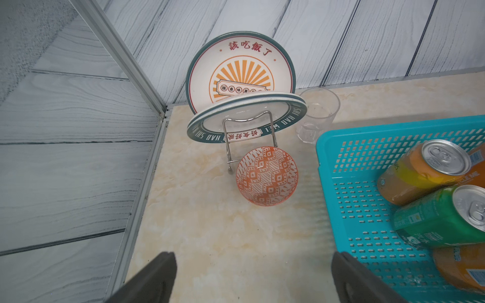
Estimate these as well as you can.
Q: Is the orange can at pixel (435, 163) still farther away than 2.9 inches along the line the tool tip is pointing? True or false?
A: true
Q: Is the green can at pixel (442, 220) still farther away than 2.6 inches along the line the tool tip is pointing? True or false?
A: true
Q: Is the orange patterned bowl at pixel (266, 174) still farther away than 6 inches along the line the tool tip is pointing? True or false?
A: true
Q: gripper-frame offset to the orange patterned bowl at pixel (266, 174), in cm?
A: The gripper should go 4.0 centimetres to the right, 10.1 centimetres down and 24.9 centimetres forward.
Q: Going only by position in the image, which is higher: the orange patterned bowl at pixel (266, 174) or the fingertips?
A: In the image, the orange patterned bowl at pixel (266, 174) appears higher than the fingertips.
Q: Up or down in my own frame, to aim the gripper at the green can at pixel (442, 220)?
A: To aim directly at the green can at pixel (442, 220), the end effector must shift, in its own frame, down.
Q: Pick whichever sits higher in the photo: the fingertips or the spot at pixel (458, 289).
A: In the photo, the fingertips appear higher than the spot at pixel (458, 289).
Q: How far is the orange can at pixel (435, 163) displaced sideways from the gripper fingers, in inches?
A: Should be 10.0 inches to the right.
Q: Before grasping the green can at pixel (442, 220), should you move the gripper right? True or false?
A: true
